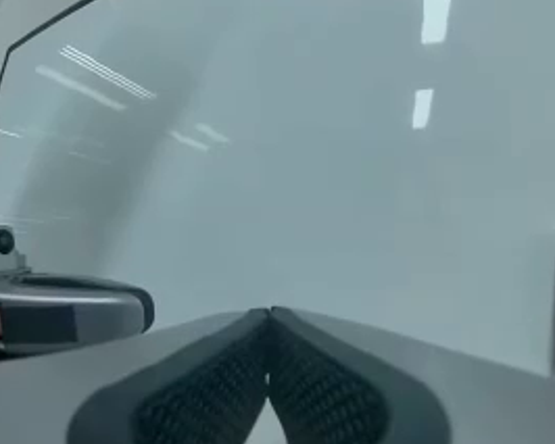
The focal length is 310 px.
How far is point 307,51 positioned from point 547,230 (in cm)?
29.2

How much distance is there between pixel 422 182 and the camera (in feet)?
0.88

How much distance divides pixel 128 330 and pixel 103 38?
0.50m

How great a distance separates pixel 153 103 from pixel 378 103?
28.5cm

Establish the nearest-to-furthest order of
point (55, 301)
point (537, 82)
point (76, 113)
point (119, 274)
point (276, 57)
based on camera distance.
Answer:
point (55, 301) → point (537, 82) → point (276, 57) → point (119, 274) → point (76, 113)

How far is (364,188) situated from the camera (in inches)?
11.26

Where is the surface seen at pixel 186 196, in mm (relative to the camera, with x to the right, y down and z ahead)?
(-104, -27, 351)

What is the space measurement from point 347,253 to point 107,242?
306mm

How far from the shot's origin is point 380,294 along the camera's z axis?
10.98 inches

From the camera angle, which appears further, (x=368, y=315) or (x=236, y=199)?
(x=236, y=199)

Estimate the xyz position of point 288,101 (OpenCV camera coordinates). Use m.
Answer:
(0.013, -0.126, 0.313)

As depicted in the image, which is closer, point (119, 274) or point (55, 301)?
point (55, 301)

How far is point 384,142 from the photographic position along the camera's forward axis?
0.918 feet

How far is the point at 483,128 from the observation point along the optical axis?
0.819 ft

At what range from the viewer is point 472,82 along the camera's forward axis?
0.25 m

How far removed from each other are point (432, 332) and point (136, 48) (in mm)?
515

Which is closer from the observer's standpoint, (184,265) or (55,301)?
(55,301)

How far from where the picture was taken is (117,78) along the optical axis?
408mm

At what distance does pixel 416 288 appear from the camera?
0.882 ft

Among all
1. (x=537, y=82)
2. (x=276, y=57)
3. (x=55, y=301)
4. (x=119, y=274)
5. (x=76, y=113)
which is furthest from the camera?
(x=76, y=113)

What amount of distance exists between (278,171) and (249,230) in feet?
0.22

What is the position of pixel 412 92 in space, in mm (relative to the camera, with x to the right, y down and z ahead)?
(131, -119, 271)

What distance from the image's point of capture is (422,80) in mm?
267
